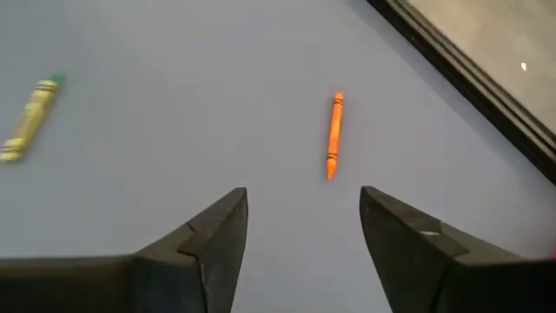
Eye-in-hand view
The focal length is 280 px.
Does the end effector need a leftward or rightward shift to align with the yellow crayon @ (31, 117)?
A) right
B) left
B)
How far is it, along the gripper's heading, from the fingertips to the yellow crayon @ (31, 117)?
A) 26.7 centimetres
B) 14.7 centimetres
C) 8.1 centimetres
B)
